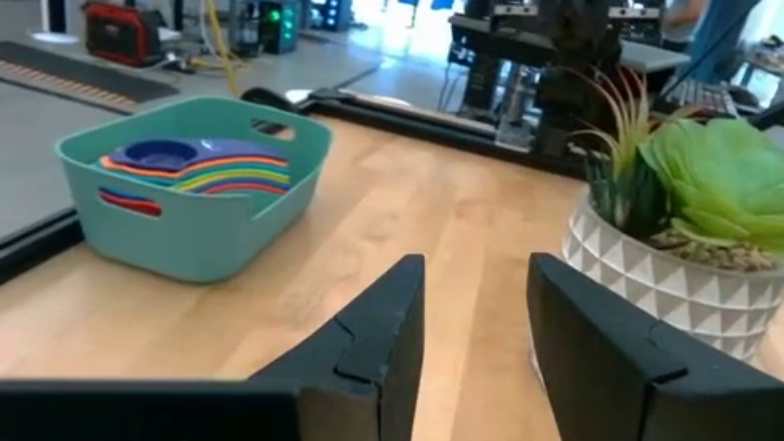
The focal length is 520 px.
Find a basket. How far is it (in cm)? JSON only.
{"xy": [194, 243], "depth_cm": 34.5}
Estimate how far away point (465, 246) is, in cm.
49.7
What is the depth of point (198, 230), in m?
0.340
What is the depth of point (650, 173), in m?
0.275
